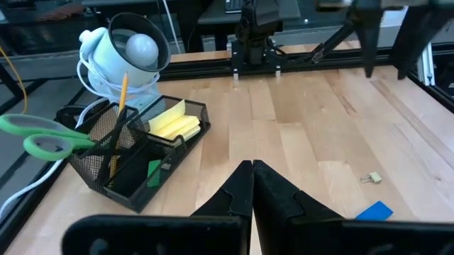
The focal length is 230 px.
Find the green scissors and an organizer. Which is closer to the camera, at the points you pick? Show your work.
Green scissors: pixel (46, 133), depth ≈ 25.6 cm
Organizer: pixel (131, 186), depth ≈ 34.3 cm
Depths: 25.6 < 34.3
Closer to the camera: green scissors
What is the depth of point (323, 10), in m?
0.281
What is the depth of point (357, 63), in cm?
58.3
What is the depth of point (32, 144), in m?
0.231
